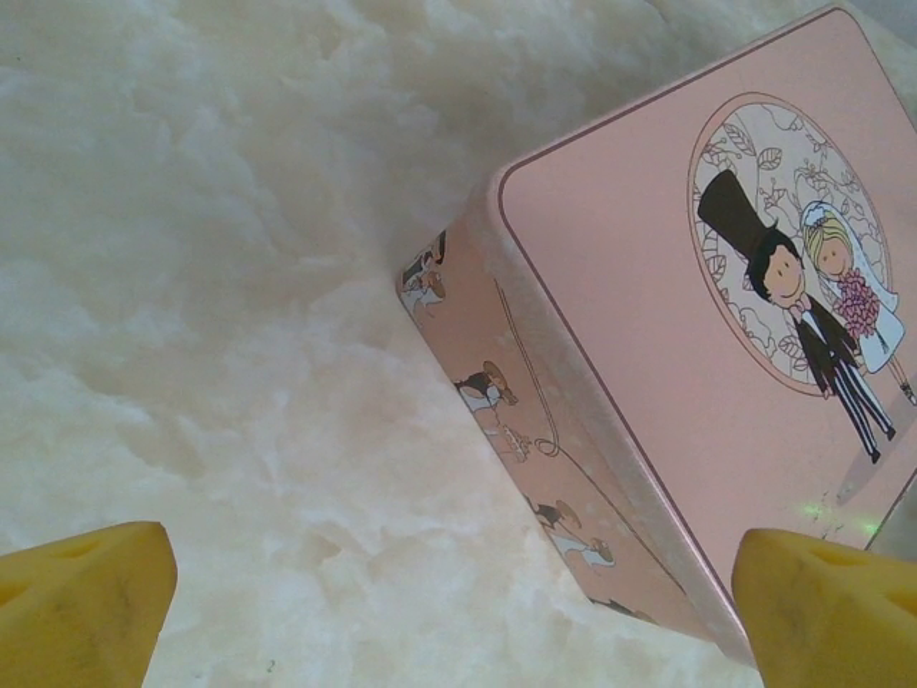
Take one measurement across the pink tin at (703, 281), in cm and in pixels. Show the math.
Real size: about 17.4 cm
Endpoints: (602, 120), (868, 544)
Size in pixels = sqrt((868 - 602)^2 + (544 - 120)^2) = 501 px
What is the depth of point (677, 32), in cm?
34.4
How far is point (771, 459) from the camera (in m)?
0.184
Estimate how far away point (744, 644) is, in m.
0.165
